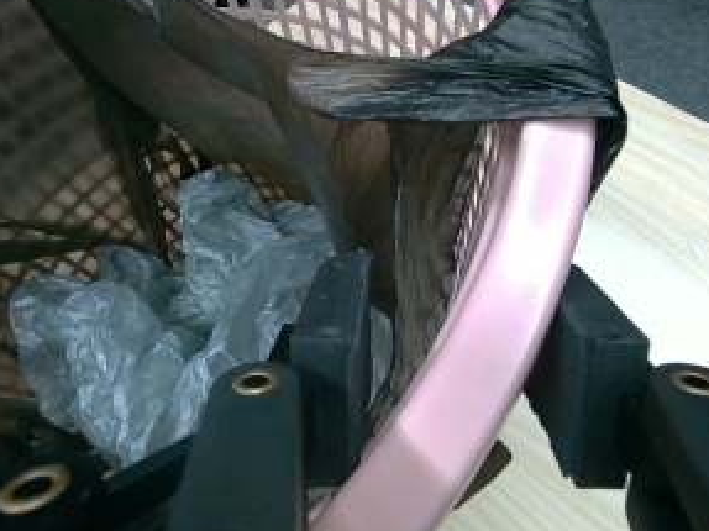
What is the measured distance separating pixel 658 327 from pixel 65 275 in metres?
0.332

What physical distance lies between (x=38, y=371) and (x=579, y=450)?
250 mm

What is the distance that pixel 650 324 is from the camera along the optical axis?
0.314m

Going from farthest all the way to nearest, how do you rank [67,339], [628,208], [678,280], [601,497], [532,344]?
1. [628,208]
2. [678,280]
3. [601,497]
4. [67,339]
5. [532,344]

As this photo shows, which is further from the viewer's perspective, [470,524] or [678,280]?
[678,280]

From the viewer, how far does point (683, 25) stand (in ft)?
3.922

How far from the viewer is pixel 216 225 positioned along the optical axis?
0.883ft

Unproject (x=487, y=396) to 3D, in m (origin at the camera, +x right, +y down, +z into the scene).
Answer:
(0.017, 0.016, 0.066)

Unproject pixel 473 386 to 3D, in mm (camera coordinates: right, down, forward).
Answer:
(15, 15, 67)

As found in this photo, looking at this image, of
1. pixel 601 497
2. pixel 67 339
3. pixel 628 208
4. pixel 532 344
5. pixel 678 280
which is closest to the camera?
pixel 532 344

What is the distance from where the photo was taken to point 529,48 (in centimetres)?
7.9

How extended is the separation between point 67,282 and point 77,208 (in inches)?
1.43

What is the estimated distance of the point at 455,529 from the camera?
29.0 cm

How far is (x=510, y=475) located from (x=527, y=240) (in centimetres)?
26.3

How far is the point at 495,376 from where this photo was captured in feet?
0.220

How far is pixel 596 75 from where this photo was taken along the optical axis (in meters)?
0.075

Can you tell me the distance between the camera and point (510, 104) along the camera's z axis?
76 millimetres

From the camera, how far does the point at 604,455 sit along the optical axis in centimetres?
7.1

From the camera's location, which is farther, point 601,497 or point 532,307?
point 601,497

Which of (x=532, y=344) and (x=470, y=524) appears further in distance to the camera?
(x=470, y=524)

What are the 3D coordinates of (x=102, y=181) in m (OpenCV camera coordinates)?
(-0.122, -0.041, 0.272)

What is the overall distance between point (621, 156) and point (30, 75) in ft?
1.159
